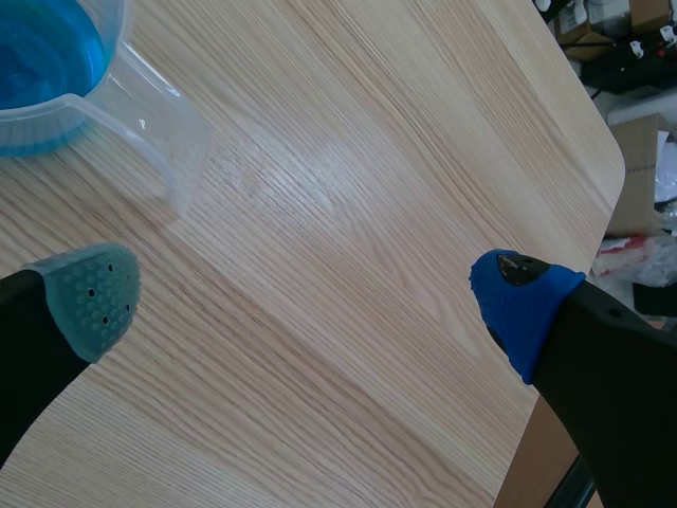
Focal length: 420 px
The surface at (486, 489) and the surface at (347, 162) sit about 11.6 inches from each other.
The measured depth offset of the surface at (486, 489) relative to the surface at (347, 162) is 2.2 inches.
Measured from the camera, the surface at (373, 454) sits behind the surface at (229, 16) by 1.5 inches.
